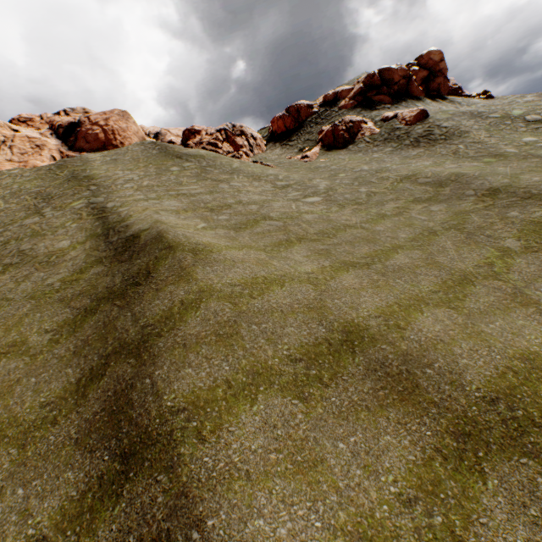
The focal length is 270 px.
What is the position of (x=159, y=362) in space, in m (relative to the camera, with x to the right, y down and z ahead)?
(-2.83, 2.33, 6.88)

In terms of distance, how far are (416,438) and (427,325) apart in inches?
132

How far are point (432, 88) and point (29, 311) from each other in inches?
2237

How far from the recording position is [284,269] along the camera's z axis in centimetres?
1083

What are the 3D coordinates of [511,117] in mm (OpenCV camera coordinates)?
(24977, -15934, 28094)

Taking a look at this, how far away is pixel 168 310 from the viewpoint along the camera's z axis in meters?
8.59

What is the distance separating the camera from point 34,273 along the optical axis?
12.6m

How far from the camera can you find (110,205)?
1797 centimetres

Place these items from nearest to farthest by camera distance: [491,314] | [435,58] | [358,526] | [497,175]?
[358,526], [491,314], [497,175], [435,58]

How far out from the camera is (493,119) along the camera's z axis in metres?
28.0

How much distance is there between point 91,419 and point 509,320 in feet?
39.4

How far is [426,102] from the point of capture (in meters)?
37.7

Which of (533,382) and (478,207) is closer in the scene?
(533,382)

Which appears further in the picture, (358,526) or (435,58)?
(435,58)

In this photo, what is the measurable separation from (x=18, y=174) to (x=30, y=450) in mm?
30247

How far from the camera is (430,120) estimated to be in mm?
29281

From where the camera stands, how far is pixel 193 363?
6867mm

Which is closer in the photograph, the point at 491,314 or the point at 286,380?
the point at 286,380

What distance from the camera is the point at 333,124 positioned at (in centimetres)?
3466

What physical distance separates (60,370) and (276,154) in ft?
123

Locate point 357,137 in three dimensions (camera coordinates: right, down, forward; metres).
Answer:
(10.53, -16.18, 32.88)

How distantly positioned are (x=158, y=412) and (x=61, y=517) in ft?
7.70

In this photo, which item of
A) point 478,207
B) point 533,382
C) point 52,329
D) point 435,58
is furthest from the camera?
point 435,58
